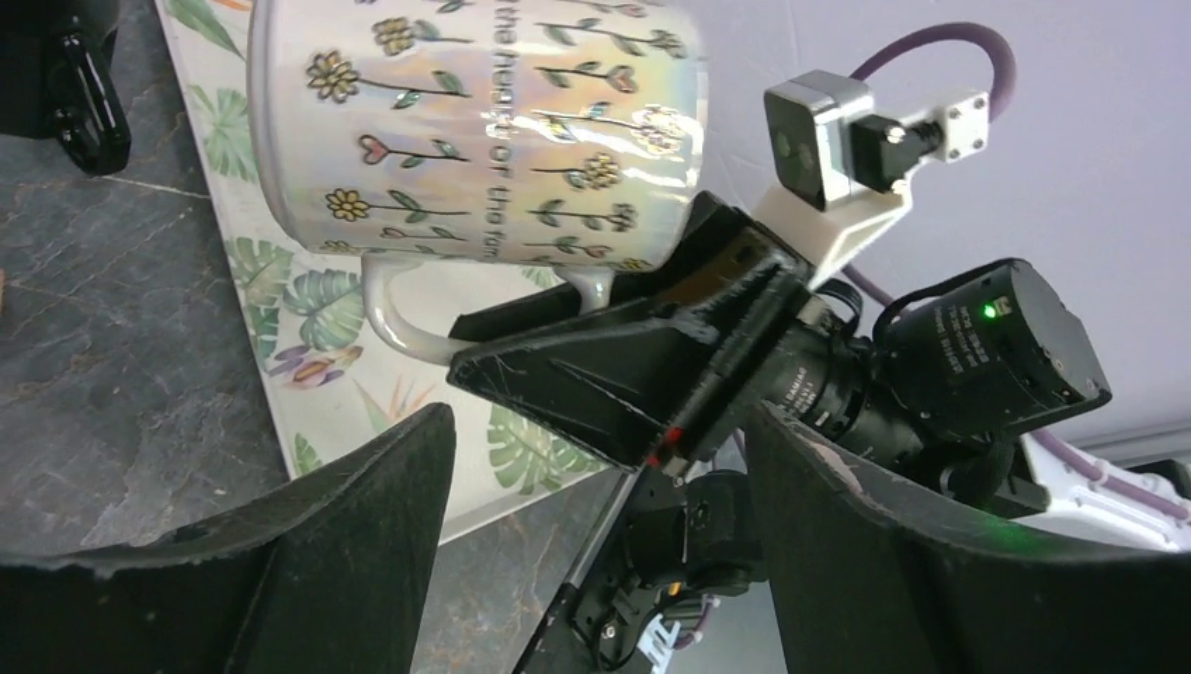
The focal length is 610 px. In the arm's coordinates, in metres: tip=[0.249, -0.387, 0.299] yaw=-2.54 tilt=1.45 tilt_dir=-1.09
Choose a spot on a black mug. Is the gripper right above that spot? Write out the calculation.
Black mug: pixel (59, 104)
Spot straight below the gripper: (238, 568)
Gap right in the image ≈ -0.152 m
Gap up in the image ≈ 0.201 m
Image right, in the arm's axes = (cos(yaw), sin(yaw)) = (cos(-2.54), sin(-2.54)) = (-0.824, -0.566)
Image up, in the arm's axes = (-sin(yaw), cos(yaw)) = (0.566, -0.824)
Move = gap right * image right + gap up * image up = -0.152 * (-0.824, -0.566) + 0.201 * (0.566, -0.824) = (0.239, -0.080) m
New position = tip + move = (0.249, -0.387) + (0.239, -0.080) = (0.488, -0.467) m
Distance to move = sqrt(0.239^2 + (-0.080)^2) = 0.252 m
Lined up (within 0.02 m)? 0.252 >= 0.02, so no
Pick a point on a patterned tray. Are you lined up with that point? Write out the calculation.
Patterned tray: pixel (344, 386)
Spot straight below the gripper: (238, 568)
Gap right in the image ≈ 0.032 m
Gap up in the image ≈ 0.117 m
Image right, in the arm's axes = (cos(yaw), sin(yaw)) = (cos(-2.54), sin(-2.54)) = (-0.824, -0.566)
Image up, in the arm's axes = (-sin(yaw), cos(yaw)) = (0.566, -0.824)
Move = gap right * image right + gap up * image up = 0.032 * (-0.824, -0.566) + 0.117 * (0.566, -0.824) = (0.040, -0.115) m
New position = tip + move = (0.249, -0.387) + (0.040, -0.115) = (0.289, -0.502) m
Distance to move = sqrt(0.040^2 + (-0.115)^2) = 0.122 m
Lined up (within 0.02 m)? 0.122 >= 0.02, so no
